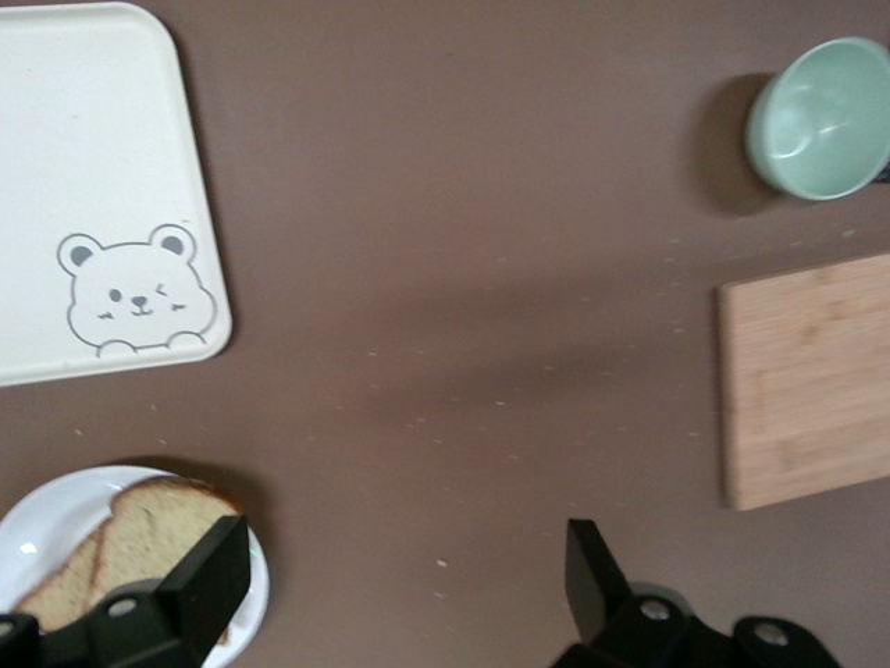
The fingertips would come level with the plate located at (x=57, y=515) after a forward move of 278 mm.
In the photo, the plate located at (x=57, y=515) is found to the left of the gripper.
